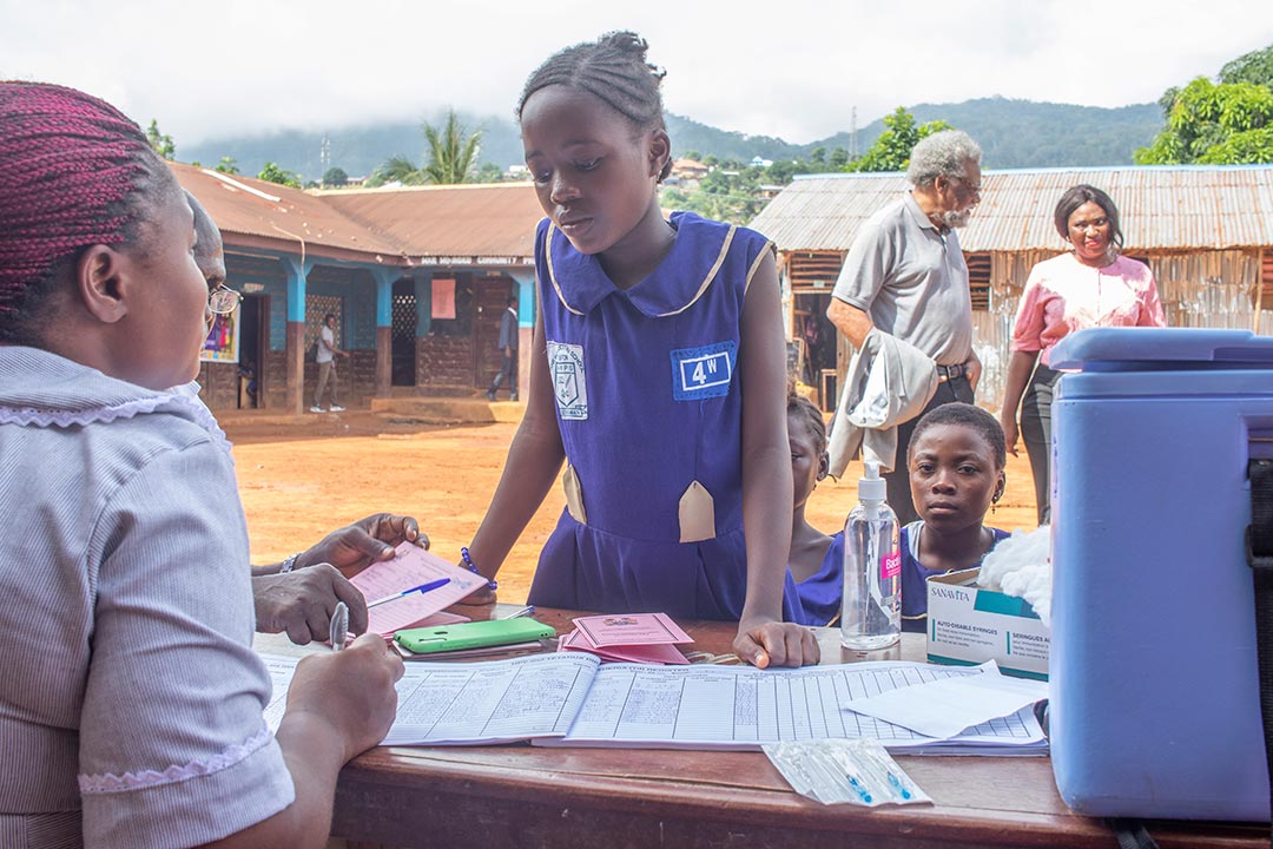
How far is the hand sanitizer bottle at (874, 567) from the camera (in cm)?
164.2
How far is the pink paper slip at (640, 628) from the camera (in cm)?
157.9
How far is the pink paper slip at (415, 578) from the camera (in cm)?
177.1
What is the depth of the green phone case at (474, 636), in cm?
159.3
